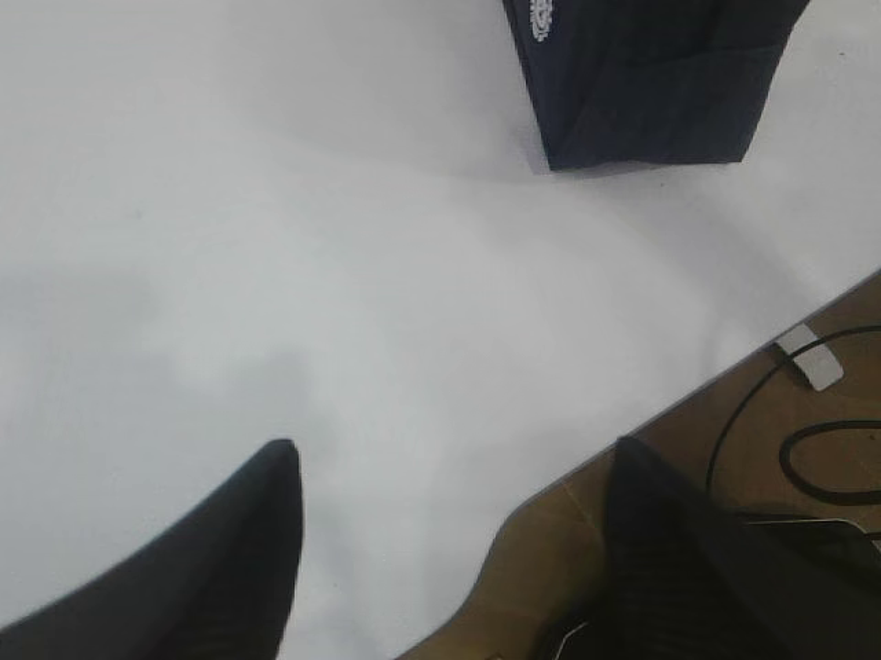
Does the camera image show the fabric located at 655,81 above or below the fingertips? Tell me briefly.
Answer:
In the camera image, the fabric located at 655,81 is above the fingertips.
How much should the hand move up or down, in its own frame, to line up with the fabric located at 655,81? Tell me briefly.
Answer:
The gripper should go 5.5 centimeters up.
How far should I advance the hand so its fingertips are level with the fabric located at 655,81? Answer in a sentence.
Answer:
Moving straight along its axis, the tool tip reaches the level of the fabric located at 655,81 after 26.6 centimeters.
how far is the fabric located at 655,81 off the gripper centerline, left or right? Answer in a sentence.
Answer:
Taken left-right from the claw, the fabric located at 655,81 is located 10.6 centimeters to the right.
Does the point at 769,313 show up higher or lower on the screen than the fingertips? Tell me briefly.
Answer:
The point at 769,313 is higher in the photo.
